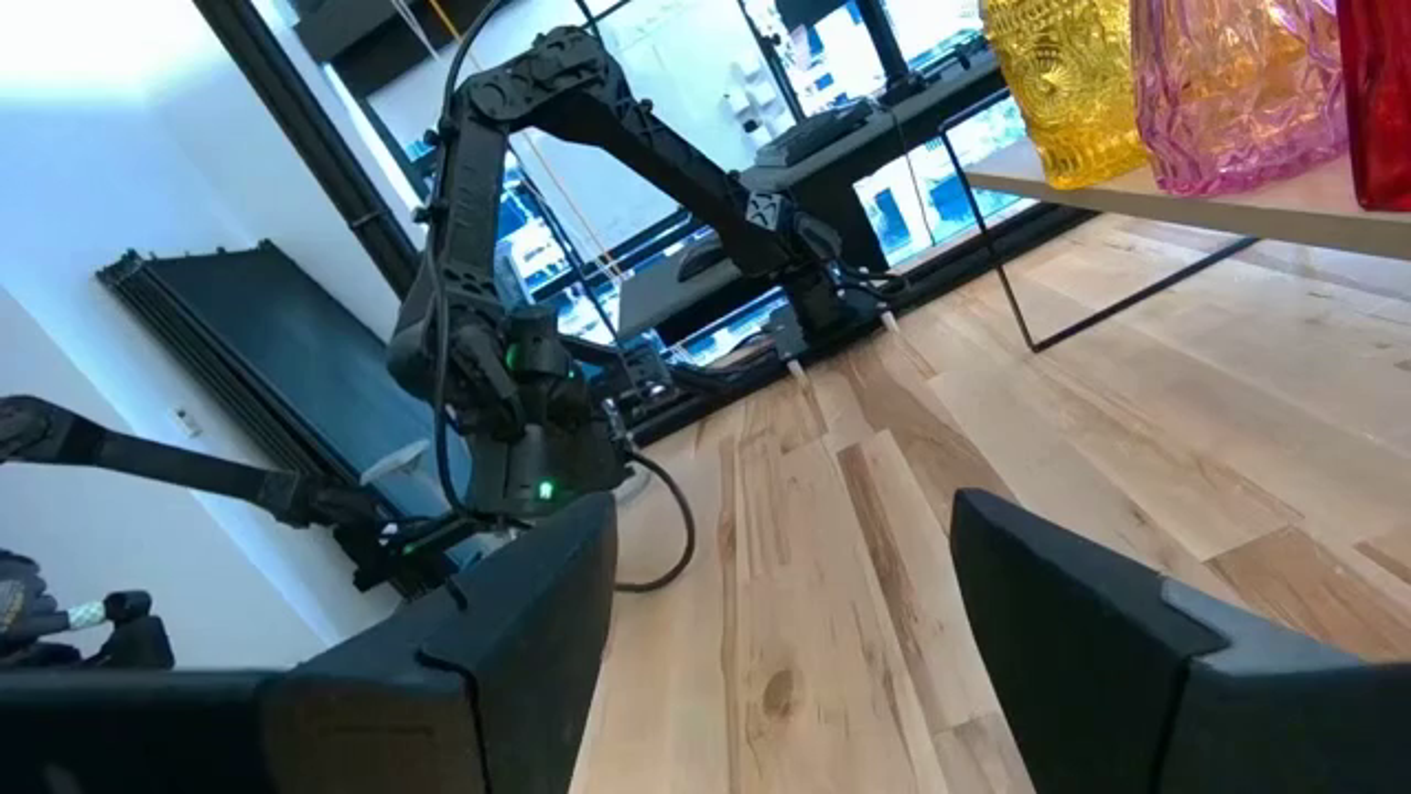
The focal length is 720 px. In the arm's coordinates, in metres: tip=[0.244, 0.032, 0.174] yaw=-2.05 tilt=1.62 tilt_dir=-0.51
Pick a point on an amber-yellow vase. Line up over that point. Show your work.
Amber-yellow vase: at (1061, 40)
Going straight down, the gripper lands: below the picture
Offset right in the picture ≈ 0.173 m
Offset up in the picture ≈ 0.244 m
Picture right, in the arm's axes = (cos(yaw), sin(yaw)) = (cos(-2.05), sin(-2.05)) = (-0.461, -0.887)
Picture up, in the arm's axes = (-sin(yaw), cos(yaw)) = (0.887, -0.461)
Move = offset right * picture right + offset up * picture up = 0.173 * (-0.461, -0.887) + 0.244 * (0.887, -0.461) = (0.137, -0.266) m
Goal = tip + move = (0.244, 0.032) + (0.137, -0.266) = (0.381, -0.234) m
Length of the move = sqrt(0.137^2 + (-0.266)^2) = 0.299 m
Lined up to begin with (within 0.02 m)? 0.299 >= 0.02, so no
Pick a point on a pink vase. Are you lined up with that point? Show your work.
Pink vase: at (1242, 117)
Going straight down, the gripper lands: below the picture
Offset right in the picture ≈ 0.170 m
Offset up in the picture ≈ 0.144 m
Picture right, in the arm's axes = (cos(yaw), sin(yaw)) = (cos(-2.05), sin(-2.05)) = (-0.461, -0.887)
Picture up, in the arm's axes = (-sin(yaw), cos(yaw)) = (0.887, -0.461)
Move = offset right * picture right + offset up * picture up = 0.170 * (-0.461, -0.887) + 0.144 * (0.887, -0.461) = (0.049, -0.217) m
Goal = tip + move = (0.244, 0.032) + (0.049, -0.217) = (0.293, -0.185) m
Length of the move = sqrt(0.049^2 + (-0.217)^2) = 0.222 m
Lined up (within 0.02 m)? 0.222 >= 0.02, so no
